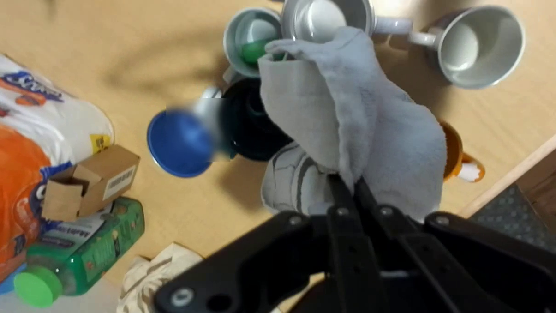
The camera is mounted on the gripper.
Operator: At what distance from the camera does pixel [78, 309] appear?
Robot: around 25.3 inches
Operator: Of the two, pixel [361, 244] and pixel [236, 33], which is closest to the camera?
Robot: pixel [361, 244]
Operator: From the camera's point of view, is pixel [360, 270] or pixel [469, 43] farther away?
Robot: pixel [469, 43]
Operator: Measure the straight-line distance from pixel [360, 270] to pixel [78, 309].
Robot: around 28.8 inches
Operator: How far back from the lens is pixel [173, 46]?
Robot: around 19.4 inches
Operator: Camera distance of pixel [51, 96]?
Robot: around 20.5 inches
